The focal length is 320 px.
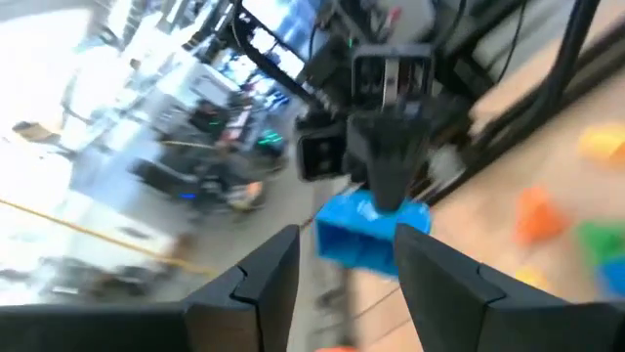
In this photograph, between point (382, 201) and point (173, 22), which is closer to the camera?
point (382, 201)

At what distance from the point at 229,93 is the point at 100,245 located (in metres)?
2.743

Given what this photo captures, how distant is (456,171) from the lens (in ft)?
1.956

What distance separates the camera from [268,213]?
4.158 metres

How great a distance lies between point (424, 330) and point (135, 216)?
17.190 feet

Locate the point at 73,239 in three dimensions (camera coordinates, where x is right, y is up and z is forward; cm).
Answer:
(-315.5, -78.1, 409.1)

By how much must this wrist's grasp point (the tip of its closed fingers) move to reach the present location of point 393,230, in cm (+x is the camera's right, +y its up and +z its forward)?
(3.2, -0.8, 6.1)

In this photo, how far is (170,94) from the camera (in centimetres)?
447.1

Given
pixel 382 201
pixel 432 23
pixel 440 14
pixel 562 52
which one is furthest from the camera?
pixel 440 14

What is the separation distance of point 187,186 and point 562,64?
15.767 ft

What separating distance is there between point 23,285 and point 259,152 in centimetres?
327.6

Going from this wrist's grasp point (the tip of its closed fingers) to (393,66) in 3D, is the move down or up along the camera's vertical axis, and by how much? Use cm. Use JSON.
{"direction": "up", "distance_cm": 9.7}

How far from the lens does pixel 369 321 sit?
0.588 metres

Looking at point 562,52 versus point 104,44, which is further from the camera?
point 104,44

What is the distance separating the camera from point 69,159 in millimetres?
4223

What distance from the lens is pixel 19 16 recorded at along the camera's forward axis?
3.280 meters

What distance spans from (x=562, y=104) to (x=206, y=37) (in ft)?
15.711

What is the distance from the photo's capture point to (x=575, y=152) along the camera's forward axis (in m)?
0.454

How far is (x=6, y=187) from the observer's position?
3.723 meters

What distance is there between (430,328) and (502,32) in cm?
88.3

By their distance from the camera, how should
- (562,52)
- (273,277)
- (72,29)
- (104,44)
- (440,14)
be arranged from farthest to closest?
(104,44), (72,29), (440,14), (562,52), (273,277)

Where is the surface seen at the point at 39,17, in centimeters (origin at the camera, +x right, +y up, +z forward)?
(-303.8, 178.7, 345.8)

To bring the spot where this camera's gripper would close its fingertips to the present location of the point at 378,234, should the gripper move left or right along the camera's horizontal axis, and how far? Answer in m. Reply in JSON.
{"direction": "right", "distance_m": 0.024}

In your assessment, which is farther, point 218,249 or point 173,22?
point 218,249

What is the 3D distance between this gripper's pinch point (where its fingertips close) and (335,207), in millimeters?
82

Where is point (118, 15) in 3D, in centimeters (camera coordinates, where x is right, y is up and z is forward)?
(-260.5, 217.5, 414.8)

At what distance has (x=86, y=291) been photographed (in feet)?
13.202
